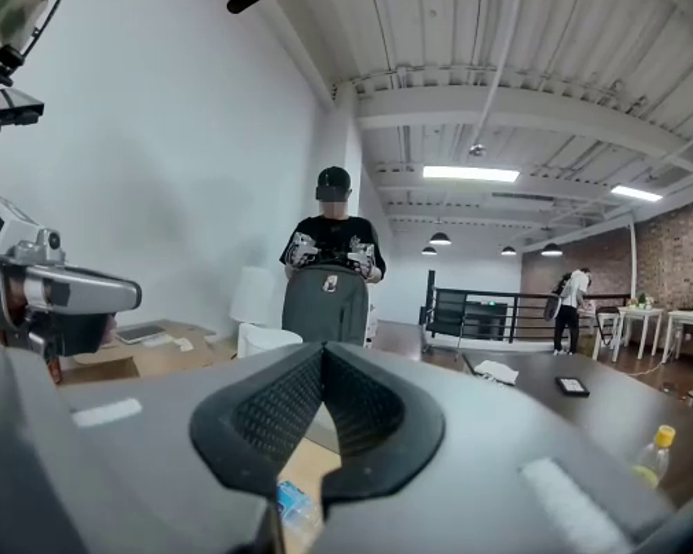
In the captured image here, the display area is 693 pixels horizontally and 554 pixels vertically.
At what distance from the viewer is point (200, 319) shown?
2.484 ft

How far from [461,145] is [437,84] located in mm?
1207

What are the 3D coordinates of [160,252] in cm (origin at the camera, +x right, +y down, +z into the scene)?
(-64.3, -6.3, 55.2)

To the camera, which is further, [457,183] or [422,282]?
[422,282]

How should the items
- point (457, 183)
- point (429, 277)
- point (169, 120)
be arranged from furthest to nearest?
point (429, 277), point (457, 183), point (169, 120)

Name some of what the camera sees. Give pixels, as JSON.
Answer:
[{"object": "bottle", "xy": [294, 509]}]

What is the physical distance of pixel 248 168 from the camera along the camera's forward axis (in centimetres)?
88.2

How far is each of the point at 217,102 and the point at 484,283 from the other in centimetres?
600.2

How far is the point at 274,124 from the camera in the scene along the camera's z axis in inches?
38.97

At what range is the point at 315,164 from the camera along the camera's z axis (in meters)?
1.568

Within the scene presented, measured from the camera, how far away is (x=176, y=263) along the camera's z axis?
2.043 ft

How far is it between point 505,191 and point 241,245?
4233mm

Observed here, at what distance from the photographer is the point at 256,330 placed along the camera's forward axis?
1.647 feet

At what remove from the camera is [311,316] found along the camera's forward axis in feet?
2.349

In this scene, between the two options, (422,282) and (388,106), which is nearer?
(388,106)

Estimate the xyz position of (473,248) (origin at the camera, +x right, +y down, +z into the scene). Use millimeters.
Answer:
(3298, -654, 4964)

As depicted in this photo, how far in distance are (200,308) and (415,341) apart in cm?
373.7

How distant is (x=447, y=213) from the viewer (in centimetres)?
461.0
